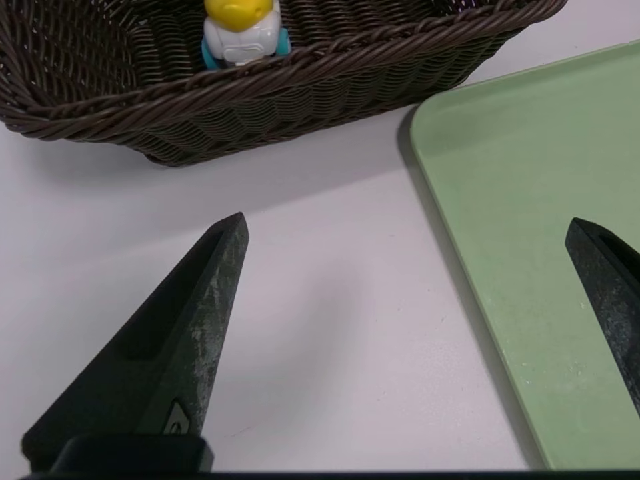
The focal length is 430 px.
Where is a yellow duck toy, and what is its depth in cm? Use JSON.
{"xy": [244, 32], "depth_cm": 26.9}
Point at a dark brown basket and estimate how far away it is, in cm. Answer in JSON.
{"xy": [96, 77], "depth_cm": 26.5}
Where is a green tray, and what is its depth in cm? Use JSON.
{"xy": [591, 139], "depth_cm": 29.8}
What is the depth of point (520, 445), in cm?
23.1
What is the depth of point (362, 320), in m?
0.26
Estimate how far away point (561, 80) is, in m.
0.32
